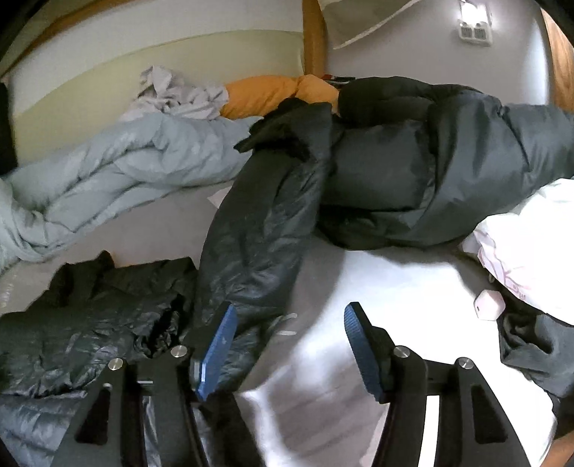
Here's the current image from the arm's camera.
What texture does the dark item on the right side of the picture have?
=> It has a puffy, quilted texture with creases and folds.
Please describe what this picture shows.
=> The picture shows two gripper fingers above a bed strewn with dark garments, with pale bedding and an orange pillow-like item in the background.
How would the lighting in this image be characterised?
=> Bright, with pale highlights on the sheet.
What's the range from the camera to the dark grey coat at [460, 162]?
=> It's 18.3 centimeters away.
